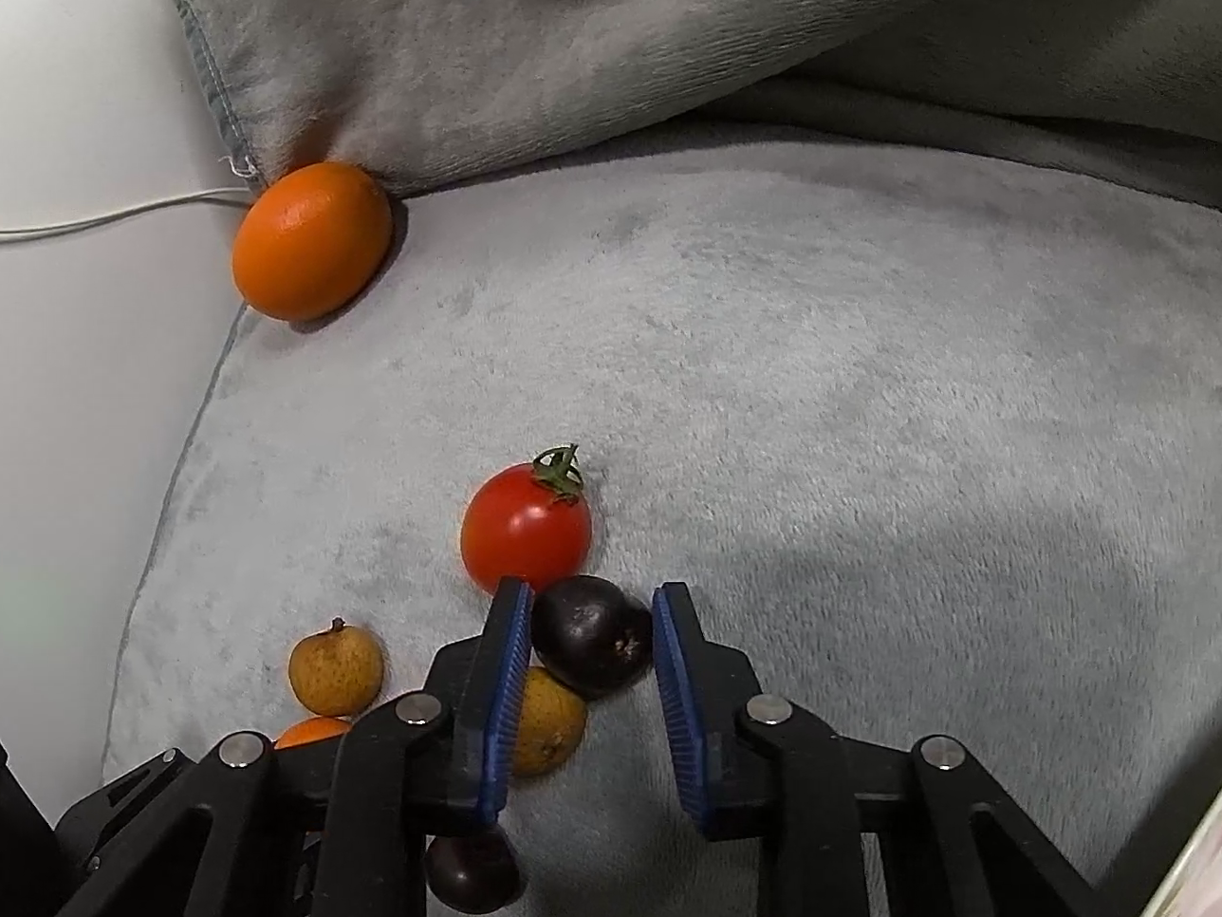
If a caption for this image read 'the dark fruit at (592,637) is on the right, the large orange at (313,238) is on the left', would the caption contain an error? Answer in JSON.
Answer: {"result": "no"}
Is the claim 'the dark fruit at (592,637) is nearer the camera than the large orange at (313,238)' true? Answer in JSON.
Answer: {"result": "yes"}
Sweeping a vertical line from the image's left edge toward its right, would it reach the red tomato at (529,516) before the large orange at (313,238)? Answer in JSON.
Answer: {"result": "no"}
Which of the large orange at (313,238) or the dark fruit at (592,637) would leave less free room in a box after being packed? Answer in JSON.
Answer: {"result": "the large orange"}
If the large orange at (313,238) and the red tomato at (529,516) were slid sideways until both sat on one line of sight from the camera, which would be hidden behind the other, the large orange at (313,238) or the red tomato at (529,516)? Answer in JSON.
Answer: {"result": "the large orange"}
